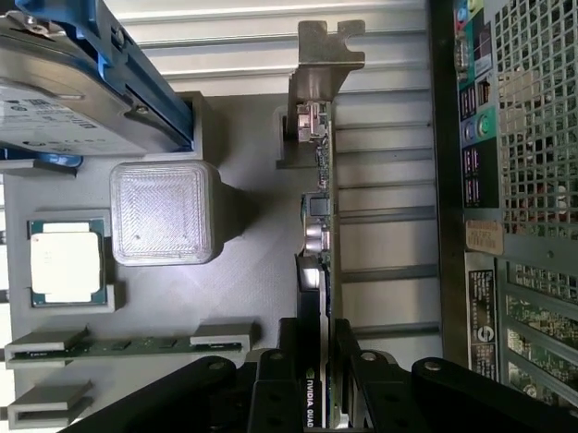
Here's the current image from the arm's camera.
Tell me which of the point at (67, 260) and point (562, 160) sits nearer to the lens. Tell me briefly.

Point (562, 160) is the nearer one.

What's the as-the-crow-flies distance from point (168, 48) to point (456, 368)? Tell me briefly.

My estimate is 24.5 cm.

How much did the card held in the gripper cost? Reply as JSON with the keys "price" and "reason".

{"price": null, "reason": "The photo doesn't show what the card cost."}

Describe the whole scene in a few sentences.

A black gripper at the bottom of the view is holding a computer card upright, with a metal bracket at its far end. To the left, on a grey surface, are a drive in a blue-trimmed caddy, a clear or frosted square plastic piece, a square chip with a metal top and a thin green circuit board resting in grey holders. To the right are a ribbed metallic surface and a metal computer chassis with mesh openings and ports.

